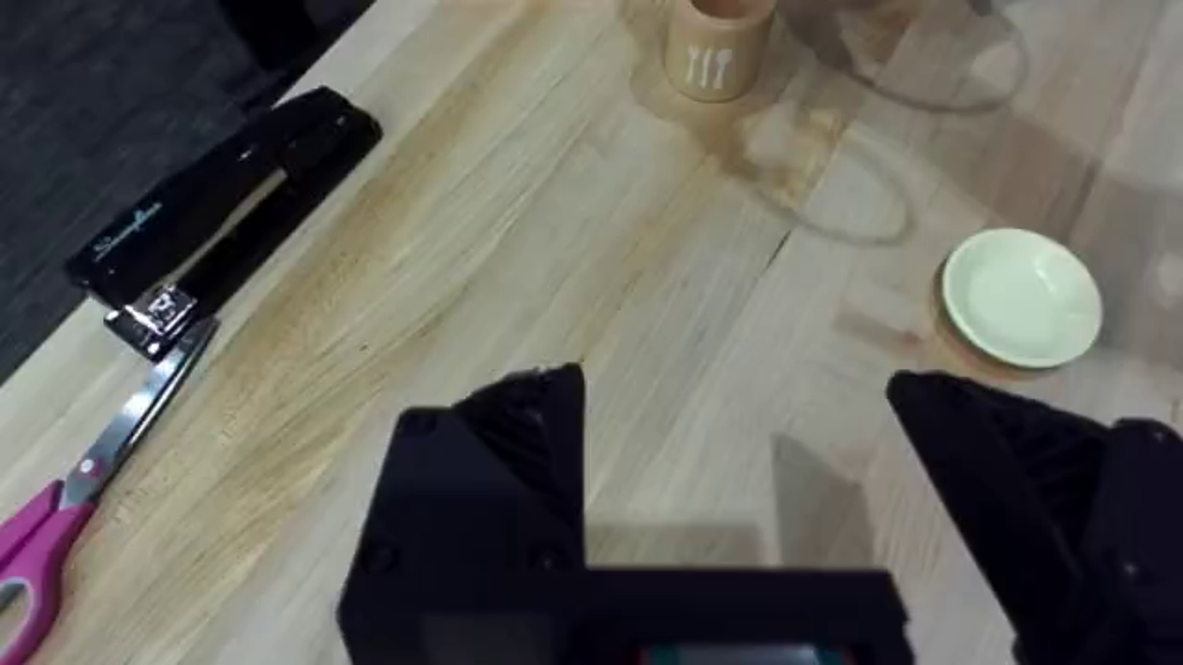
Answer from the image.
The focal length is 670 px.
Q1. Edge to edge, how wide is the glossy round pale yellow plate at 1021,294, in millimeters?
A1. about 80 mm

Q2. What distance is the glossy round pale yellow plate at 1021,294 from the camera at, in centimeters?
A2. about 36.0 cm

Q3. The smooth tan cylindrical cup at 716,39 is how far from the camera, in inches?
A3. about 14.7 in

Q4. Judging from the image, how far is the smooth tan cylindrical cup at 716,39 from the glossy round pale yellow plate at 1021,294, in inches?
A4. about 8.5 in

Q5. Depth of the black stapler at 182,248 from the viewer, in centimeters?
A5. about 33.7 cm

